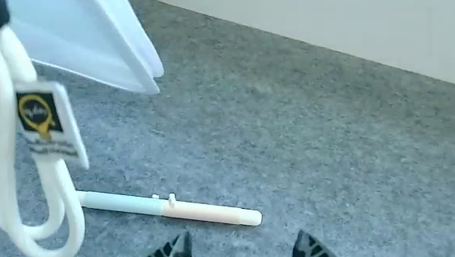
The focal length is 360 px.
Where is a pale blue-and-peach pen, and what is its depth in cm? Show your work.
Position in the image: (169, 209)
Edges: (168, 216), (170, 194)
Size in the image = sqrt((170 - 168)^2 + (216 - 194)^2) = 22 px
Actual size ≈ 1.6 cm
Depth = focal length * actual size / size in the image = 360 * 1.6 / 22 = 26.2 cm
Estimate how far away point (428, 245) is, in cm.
26.6
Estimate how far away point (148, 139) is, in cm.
31.4
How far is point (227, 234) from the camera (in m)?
0.258
